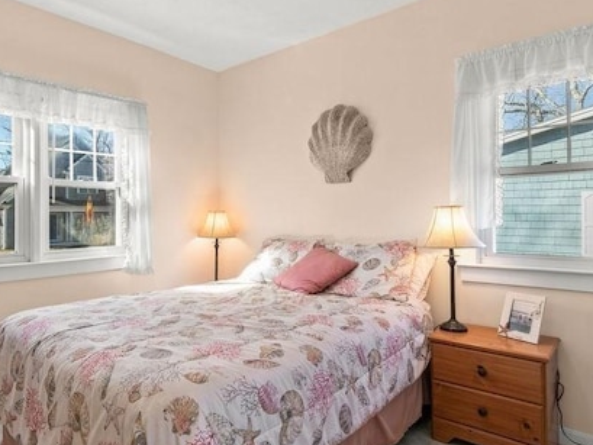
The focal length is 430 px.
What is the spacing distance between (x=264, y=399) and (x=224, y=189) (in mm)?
2871

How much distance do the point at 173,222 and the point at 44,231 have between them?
1.10 meters

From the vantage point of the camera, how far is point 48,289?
9.39ft

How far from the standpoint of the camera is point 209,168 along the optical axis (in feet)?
13.3

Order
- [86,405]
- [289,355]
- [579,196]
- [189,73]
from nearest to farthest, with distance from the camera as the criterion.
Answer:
[86,405] → [289,355] → [579,196] → [189,73]

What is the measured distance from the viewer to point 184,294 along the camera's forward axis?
2.69 m

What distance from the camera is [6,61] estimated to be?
8.51ft

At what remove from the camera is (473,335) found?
8.17ft

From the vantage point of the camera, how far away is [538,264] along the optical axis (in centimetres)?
258

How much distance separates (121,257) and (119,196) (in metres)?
0.48

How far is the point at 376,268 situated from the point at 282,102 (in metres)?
1.69

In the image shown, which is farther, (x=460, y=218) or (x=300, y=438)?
(x=460, y=218)

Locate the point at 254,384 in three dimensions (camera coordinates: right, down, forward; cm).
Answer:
(-15, 54, 146)

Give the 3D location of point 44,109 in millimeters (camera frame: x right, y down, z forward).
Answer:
(-1707, -764, 2743)

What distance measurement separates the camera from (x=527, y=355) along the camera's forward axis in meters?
2.18

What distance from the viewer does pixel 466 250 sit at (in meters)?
2.80

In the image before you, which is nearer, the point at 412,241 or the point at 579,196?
the point at 579,196

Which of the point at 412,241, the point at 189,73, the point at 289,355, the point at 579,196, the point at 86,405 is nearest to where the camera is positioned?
the point at 86,405

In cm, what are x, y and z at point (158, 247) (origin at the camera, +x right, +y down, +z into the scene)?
(-118, 21, 360)

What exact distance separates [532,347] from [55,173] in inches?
123

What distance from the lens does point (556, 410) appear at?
243cm

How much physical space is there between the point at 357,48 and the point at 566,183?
1.63 m

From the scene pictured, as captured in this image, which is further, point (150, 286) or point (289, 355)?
point (150, 286)
